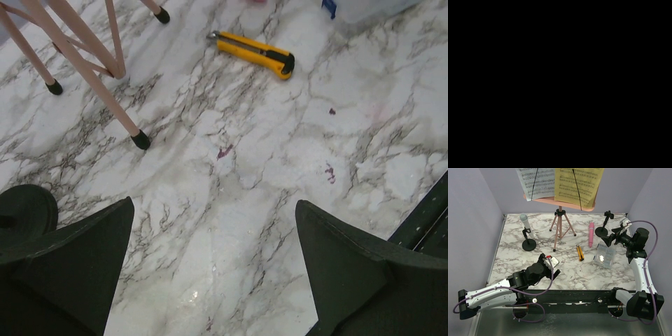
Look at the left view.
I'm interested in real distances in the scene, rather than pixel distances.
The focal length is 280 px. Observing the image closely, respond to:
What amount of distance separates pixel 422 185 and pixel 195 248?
26.6 centimetres

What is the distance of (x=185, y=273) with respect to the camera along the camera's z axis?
1.054 feet

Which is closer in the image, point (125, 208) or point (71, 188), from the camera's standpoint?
point (125, 208)

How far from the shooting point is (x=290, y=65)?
0.365m

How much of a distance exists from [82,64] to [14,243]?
0.256m

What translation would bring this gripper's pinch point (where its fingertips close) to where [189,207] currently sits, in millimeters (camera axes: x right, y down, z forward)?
(-40, 27, 197)

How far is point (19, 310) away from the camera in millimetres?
68

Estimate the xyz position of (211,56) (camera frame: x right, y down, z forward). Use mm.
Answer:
(-23, -175, 416)

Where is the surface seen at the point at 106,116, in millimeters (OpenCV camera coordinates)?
(-185, -86, 421)

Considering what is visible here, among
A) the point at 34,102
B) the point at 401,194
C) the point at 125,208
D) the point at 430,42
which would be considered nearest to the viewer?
the point at 125,208

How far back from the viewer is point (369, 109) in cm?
33.9

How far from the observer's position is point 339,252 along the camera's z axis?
9.3cm

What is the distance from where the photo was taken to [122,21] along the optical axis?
19.00 inches

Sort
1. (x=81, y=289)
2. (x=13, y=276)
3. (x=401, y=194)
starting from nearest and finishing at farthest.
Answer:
(x=13, y=276) → (x=81, y=289) → (x=401, y=194)

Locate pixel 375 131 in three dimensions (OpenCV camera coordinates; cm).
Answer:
(18.0, -4.8, 32.9)

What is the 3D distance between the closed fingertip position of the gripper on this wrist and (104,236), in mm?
57

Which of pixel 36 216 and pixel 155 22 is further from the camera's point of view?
pixel 155 22

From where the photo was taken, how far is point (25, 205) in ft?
1.234

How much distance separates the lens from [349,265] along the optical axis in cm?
8.6

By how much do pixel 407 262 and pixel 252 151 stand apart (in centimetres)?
29.1

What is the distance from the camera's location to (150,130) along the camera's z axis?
0.396 m

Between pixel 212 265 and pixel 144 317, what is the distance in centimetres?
9.9

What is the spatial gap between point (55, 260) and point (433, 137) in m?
0.377

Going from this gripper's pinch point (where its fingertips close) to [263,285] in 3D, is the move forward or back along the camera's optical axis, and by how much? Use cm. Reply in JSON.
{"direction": "forward", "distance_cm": 15.1}

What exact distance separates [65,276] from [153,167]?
0.296 meters

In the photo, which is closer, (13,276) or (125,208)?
(13,276)

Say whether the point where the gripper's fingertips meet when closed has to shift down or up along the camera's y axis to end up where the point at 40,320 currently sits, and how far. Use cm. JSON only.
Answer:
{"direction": "down", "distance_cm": 2.2}
